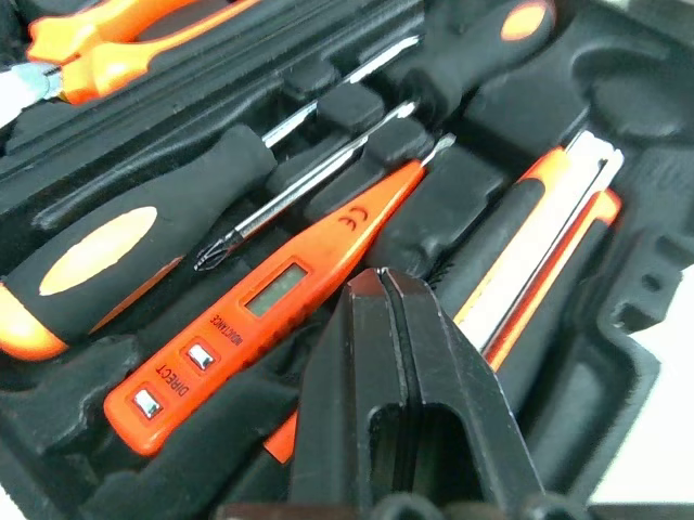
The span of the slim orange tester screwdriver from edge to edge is 1.7 cm.
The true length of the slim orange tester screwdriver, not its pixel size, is 10.3 cm.
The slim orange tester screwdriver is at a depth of 10.0 cm.
